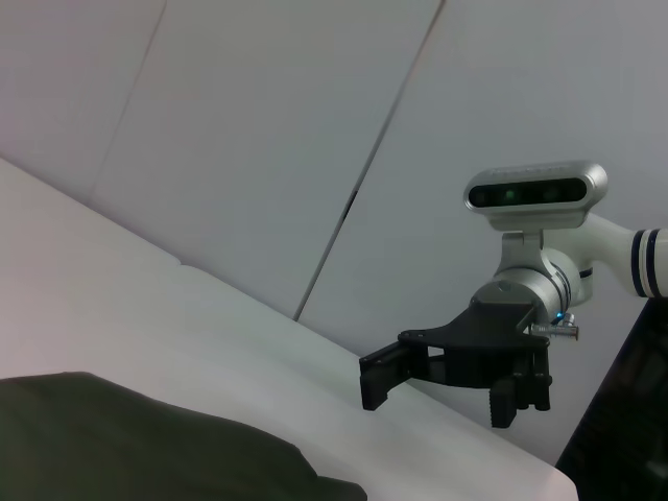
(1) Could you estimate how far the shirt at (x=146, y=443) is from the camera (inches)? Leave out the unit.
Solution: 17.1
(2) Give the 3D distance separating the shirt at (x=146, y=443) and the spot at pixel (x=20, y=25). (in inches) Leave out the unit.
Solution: 33.3
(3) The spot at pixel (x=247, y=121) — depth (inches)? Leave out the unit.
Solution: 36.3
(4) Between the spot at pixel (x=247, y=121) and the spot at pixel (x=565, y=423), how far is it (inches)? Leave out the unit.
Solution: 23.4
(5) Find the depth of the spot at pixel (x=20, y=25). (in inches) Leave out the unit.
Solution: 40.1
